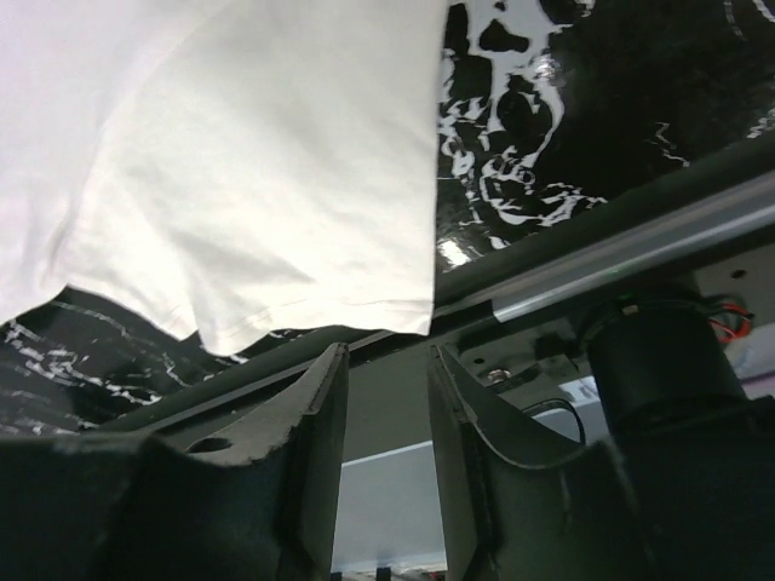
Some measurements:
Is the white cloth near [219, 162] positioned less than 70 millimetres from the arm's fingertips?
Answer: No.
